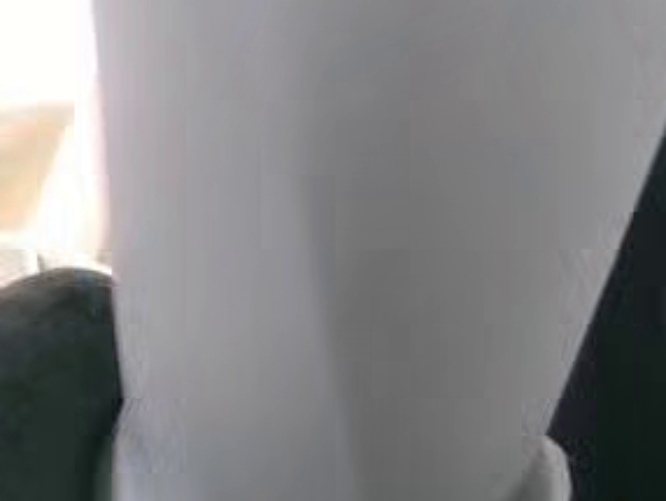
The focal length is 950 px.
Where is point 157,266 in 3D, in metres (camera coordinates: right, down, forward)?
(-0.011, 0.001, 0.061)

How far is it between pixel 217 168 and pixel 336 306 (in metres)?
0.011

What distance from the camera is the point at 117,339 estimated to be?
7.4 centimetres

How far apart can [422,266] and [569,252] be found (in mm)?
11

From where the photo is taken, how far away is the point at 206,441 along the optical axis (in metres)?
0.066

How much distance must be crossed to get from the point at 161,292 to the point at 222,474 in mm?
15

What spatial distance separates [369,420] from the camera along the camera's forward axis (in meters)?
0.061

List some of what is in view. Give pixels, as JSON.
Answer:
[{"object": "leg", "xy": [383, 120]}]

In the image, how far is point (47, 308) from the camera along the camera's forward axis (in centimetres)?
7.9

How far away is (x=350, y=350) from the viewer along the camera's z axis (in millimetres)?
58

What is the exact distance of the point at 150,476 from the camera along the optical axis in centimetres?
7.3

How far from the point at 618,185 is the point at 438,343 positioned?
1.5cm

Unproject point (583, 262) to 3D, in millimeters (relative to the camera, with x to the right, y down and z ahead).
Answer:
(16, 1, 61)

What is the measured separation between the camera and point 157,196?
5.9 cm

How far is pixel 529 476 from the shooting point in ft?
0.242
